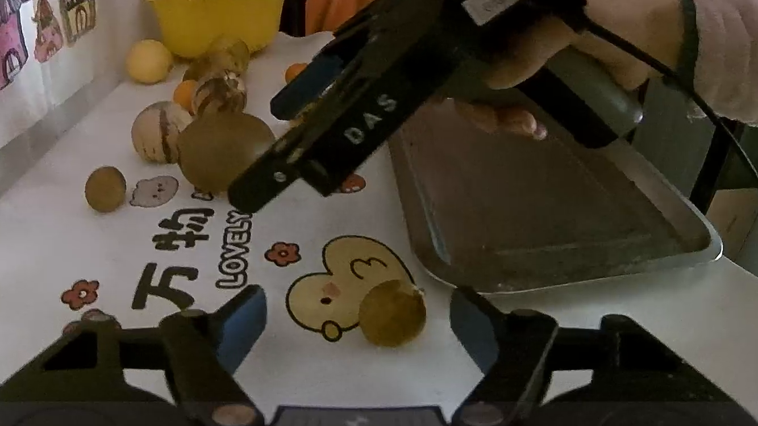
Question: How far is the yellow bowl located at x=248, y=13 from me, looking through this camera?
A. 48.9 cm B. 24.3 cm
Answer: A

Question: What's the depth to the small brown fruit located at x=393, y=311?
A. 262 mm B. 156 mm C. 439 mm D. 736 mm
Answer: B

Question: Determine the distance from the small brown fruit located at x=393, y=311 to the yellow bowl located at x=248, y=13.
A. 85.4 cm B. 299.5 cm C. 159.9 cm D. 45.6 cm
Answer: D

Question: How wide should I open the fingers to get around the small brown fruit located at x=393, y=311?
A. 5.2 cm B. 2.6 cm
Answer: B

